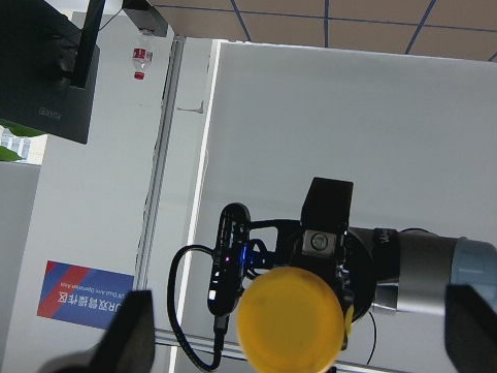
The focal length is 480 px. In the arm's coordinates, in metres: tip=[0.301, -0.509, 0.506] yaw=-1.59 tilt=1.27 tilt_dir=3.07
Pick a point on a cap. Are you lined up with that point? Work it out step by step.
Cap: at (291, 315)
Going straight down, the gripper lands: above the picture
Offset right in the picture ≈ 0.007 m
Offset up in the picture ≈ -0.114 m
Picture right, in the arm's axes = (cos(yaw), sin(yaw)) = (cos(-1.59), sin(-1.59)) = (-0.019, -1.000)
Picture up, in the arm's axes = (-sin(yaw), cos(yaw)) = (1.000, -0.019)
Move = offset right × picture right + offset up × picture up = 0.007 × (-0.019, -1.000) + (-0.114) × (1.000, -0.019) = (-0.114, -0.005) m
Target = tip + move = (0.301, -0.509) + (-0.114, -0.005) = (0.187, -0.514) m
Distance to move = √((-0.114)² + (-0.005)²) = 0.114 m
Lined up (within 0.02 m)? 0.114 ≥ 0.02, so no
